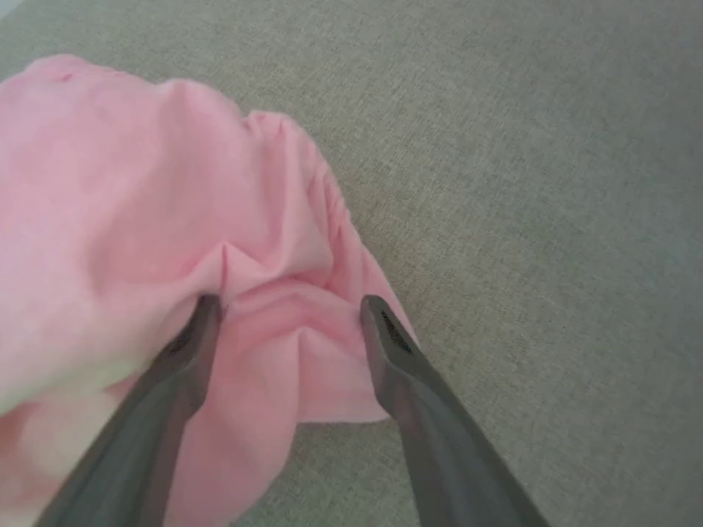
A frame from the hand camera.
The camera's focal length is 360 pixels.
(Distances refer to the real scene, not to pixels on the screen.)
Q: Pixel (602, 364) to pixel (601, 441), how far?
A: 2.7 cm
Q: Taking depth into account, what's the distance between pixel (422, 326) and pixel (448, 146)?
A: 8.6 cm
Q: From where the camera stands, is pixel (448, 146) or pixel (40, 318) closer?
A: pixel (40, 318)
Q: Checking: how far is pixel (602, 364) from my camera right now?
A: 14.6 cm
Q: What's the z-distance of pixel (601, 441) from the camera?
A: 13.7 cm
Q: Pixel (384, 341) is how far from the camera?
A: 8.4 cm
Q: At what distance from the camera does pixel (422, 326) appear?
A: 14.0 cm
